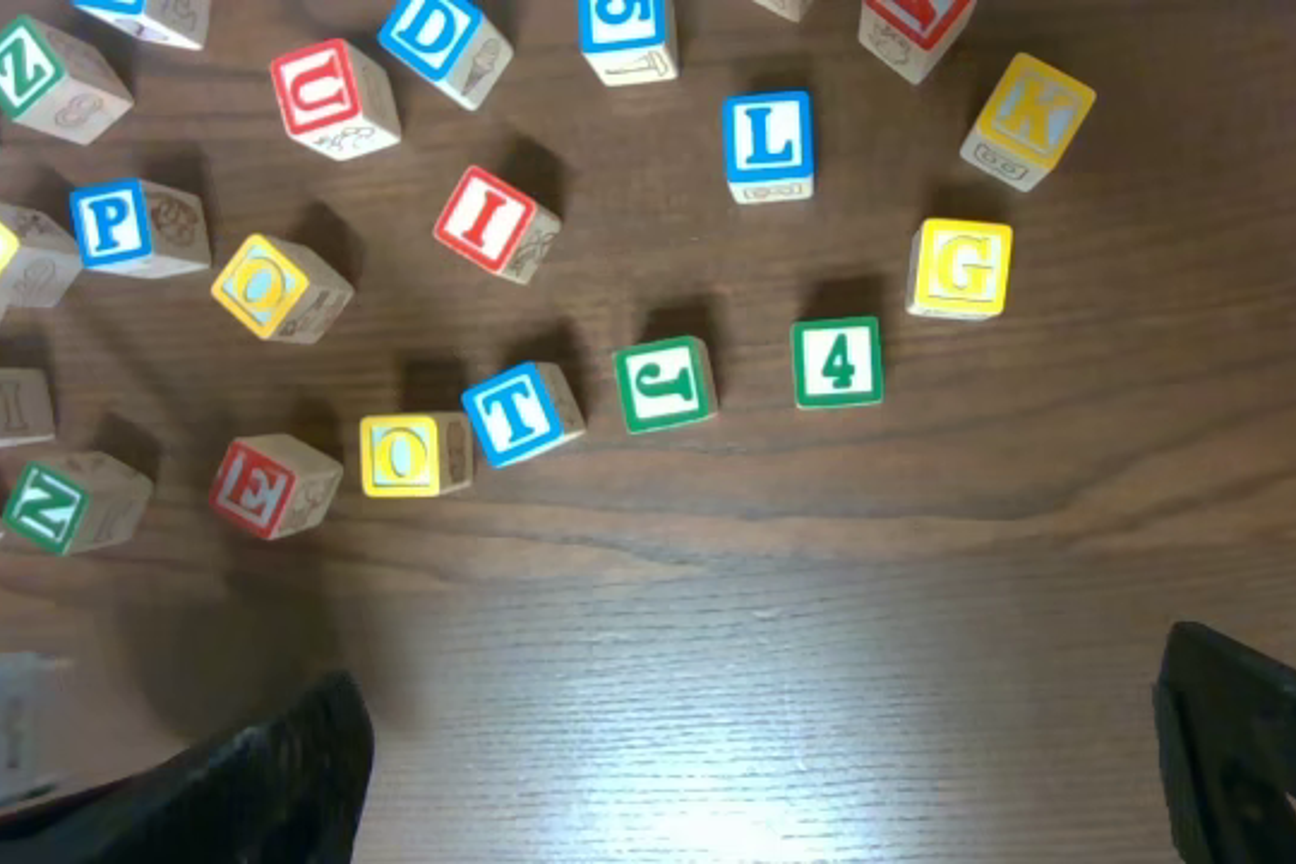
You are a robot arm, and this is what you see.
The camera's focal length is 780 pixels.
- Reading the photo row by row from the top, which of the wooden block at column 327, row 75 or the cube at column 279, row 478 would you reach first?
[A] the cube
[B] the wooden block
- B
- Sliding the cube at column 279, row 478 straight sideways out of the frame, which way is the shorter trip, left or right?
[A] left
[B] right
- A
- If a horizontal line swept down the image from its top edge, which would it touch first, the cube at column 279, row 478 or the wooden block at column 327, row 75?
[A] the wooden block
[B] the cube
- A
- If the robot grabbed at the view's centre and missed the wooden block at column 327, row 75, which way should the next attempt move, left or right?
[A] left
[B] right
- A
